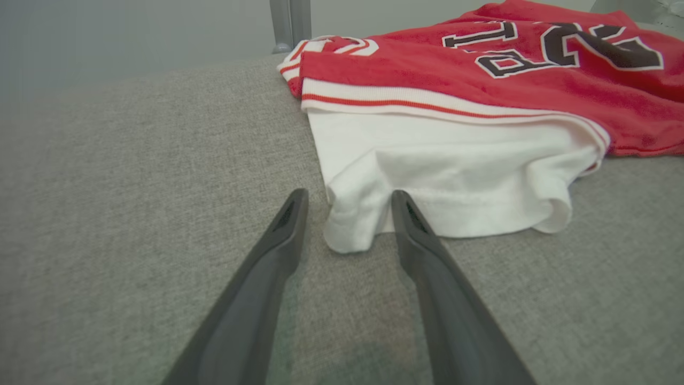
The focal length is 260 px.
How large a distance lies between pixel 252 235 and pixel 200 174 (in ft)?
0.145

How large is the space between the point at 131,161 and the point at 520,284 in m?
0.180

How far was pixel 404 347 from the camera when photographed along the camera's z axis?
8.1 centimetres

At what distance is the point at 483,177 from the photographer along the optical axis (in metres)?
0.110

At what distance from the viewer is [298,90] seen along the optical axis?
0.156m

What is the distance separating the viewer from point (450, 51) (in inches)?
7.76

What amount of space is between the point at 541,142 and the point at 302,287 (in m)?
0.120

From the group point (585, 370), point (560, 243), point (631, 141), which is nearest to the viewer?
point (585, 370)

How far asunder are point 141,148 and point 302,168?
8.6cm

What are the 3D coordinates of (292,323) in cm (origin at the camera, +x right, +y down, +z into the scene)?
(-1.6, 4.5, 8.4)

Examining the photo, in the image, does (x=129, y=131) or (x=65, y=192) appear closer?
(x=65, y=192)

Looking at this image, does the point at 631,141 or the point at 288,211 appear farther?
the point at 631,141

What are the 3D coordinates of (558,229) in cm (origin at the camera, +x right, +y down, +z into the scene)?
(8.9, 1.8, 10.5)

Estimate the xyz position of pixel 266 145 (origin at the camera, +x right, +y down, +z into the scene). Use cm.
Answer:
(-3.9, -2.1, 13.5)

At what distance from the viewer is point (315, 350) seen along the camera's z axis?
0.080 m

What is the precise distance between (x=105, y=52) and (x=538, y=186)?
1.928 feet

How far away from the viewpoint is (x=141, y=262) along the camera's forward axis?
95 millimetres

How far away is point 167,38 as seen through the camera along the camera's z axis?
0.424 metres

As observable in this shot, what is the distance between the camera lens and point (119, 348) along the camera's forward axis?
0.077m

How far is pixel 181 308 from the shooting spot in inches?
3.36

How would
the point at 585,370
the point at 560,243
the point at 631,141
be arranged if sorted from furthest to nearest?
the point at 631,141, the point at 560,243, the point at 585,370

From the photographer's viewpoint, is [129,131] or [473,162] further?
[129,131]

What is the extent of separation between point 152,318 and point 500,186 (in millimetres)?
141
